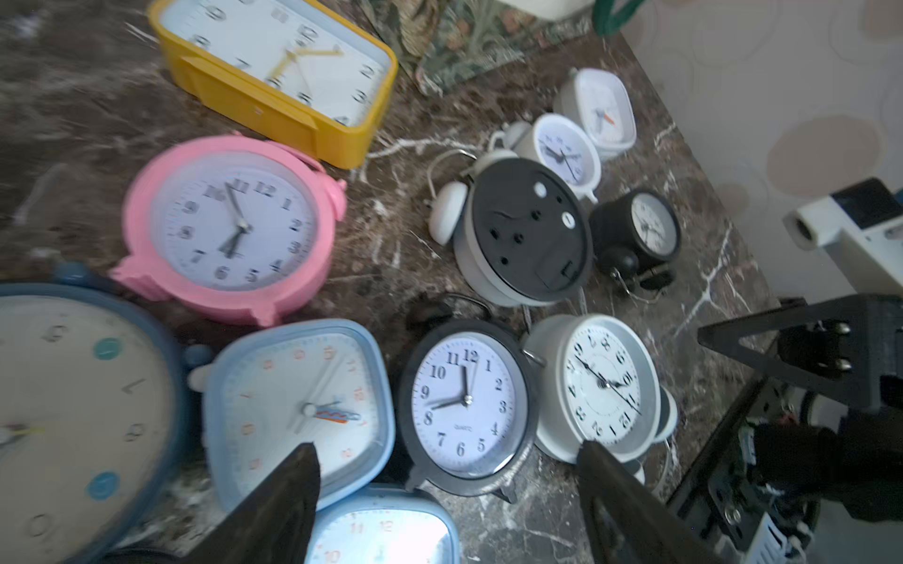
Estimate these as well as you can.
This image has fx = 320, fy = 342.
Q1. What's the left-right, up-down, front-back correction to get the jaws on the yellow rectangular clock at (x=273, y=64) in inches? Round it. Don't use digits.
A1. five inches to the left, five inches up and eight inches forward

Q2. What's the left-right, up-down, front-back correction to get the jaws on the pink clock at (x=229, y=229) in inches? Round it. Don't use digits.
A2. five inches to the left, one inch up and five inches forward

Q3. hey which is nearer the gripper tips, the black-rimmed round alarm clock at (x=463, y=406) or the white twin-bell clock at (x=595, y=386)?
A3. the black-rimmed round alarm clock

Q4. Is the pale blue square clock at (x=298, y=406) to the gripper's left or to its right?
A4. left

